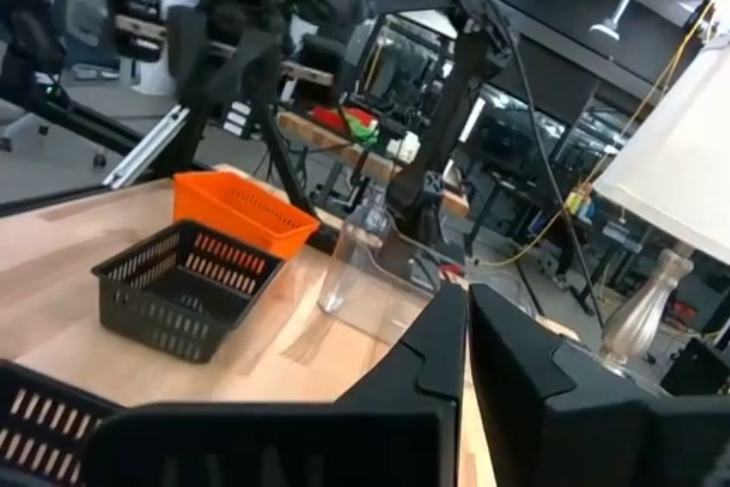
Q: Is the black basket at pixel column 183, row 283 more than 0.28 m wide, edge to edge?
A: no
